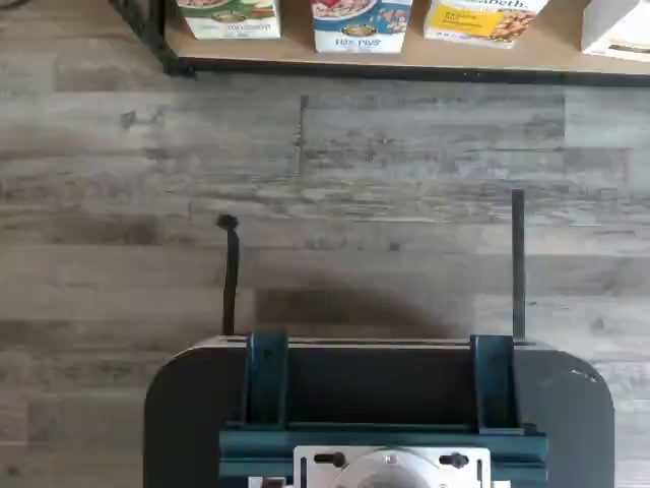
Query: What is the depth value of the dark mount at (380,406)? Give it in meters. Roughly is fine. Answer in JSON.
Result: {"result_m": 0.67}
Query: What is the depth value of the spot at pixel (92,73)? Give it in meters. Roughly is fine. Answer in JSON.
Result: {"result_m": 1.00}
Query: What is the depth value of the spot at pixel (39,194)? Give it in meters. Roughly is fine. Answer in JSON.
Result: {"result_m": 1.00}
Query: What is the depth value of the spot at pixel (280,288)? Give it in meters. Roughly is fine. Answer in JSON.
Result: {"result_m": 0.99}
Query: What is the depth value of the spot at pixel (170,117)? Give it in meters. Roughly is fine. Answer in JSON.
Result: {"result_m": 1.00}
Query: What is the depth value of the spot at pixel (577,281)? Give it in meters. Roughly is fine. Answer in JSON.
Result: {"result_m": 0.98}
